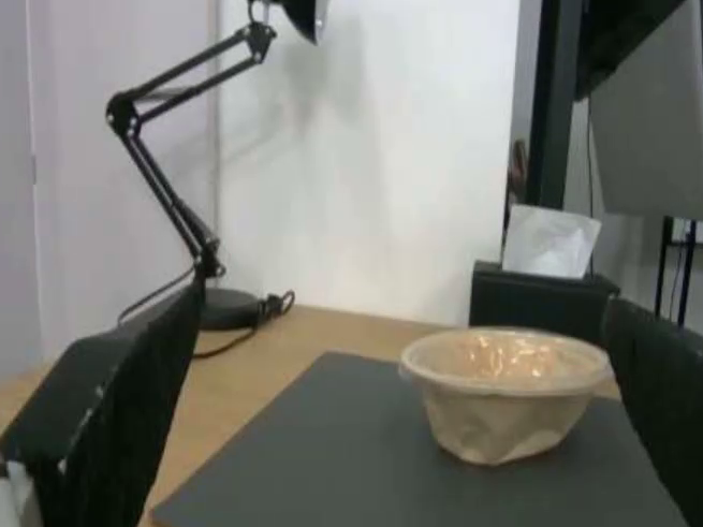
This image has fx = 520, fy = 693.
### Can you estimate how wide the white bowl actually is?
The white bowl: about 147 mm.

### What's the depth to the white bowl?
409 mm or so.

